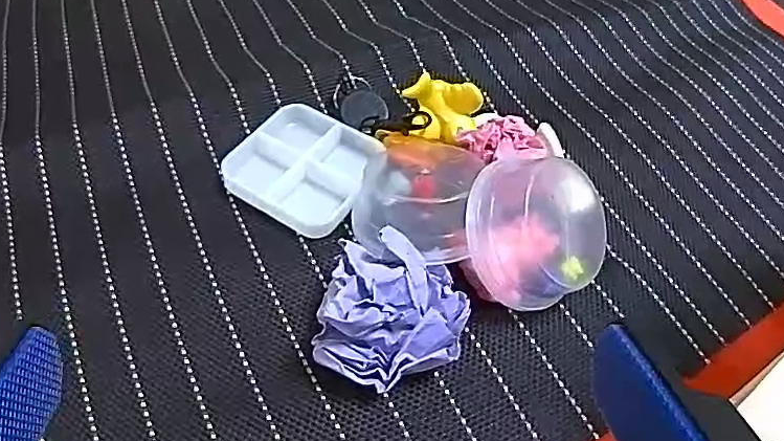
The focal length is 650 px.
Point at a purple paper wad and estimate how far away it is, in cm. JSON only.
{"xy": [392, 313], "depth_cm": 20.6}
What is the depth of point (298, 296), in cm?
24.4
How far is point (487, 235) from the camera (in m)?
0.23
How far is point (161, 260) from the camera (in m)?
0.26
